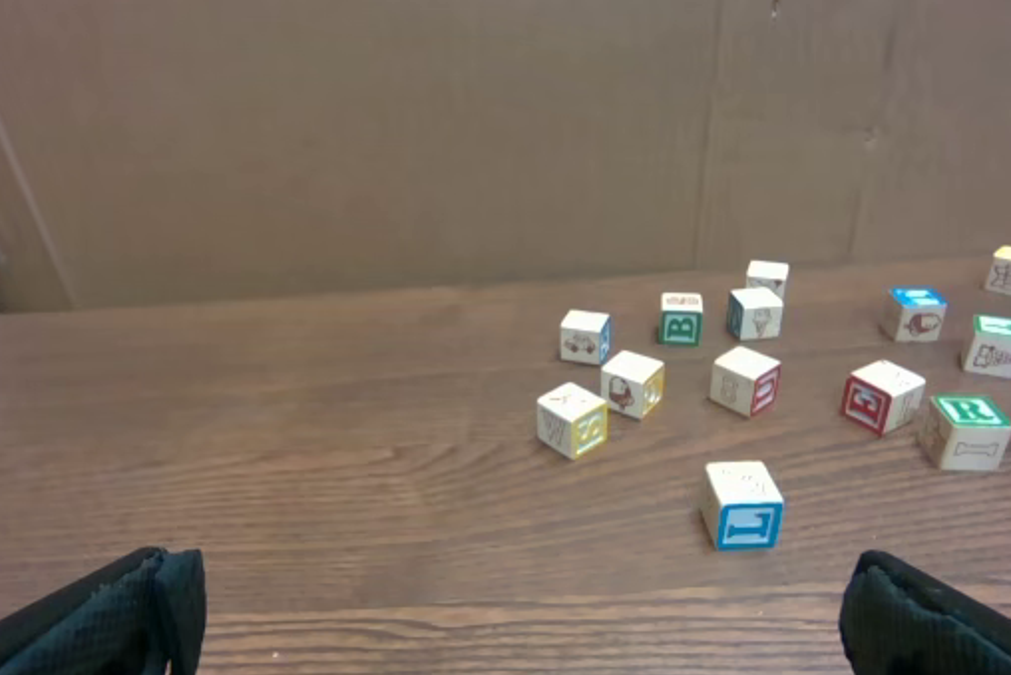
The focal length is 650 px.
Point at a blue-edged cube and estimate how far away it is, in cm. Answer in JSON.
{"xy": [743, 502], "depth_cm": 30.4}
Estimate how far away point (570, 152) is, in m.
0.584
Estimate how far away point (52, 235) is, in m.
0.664
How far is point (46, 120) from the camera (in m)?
0.602
